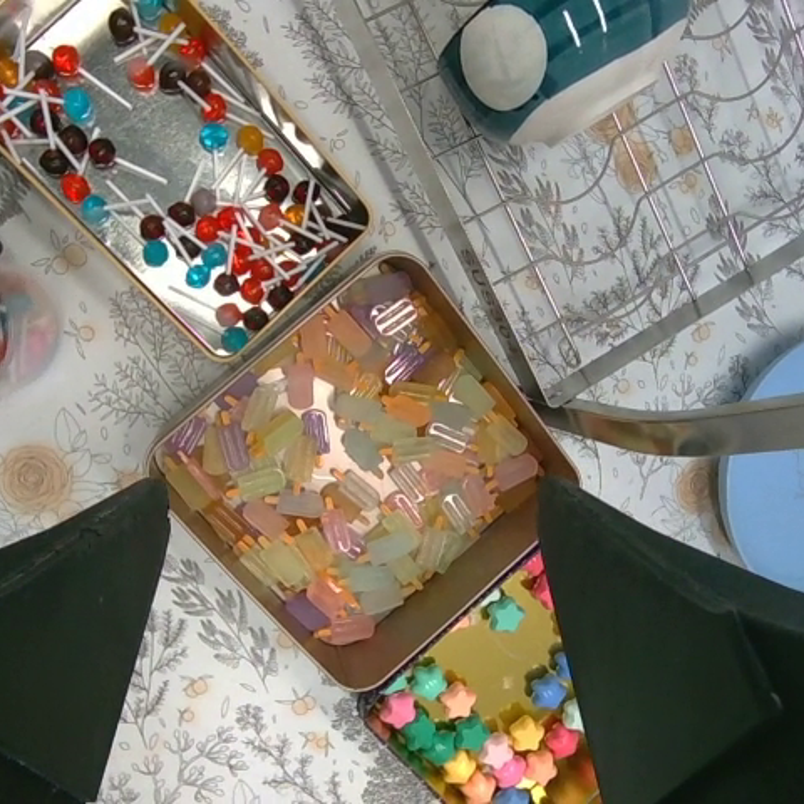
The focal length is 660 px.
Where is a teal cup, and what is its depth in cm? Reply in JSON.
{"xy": [558, 51], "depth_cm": 26.9}
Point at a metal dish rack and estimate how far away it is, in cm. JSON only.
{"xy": [627, 218], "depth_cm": 42.2}
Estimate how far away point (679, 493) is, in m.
0.456
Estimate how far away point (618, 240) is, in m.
0.422
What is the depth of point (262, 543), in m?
0.387
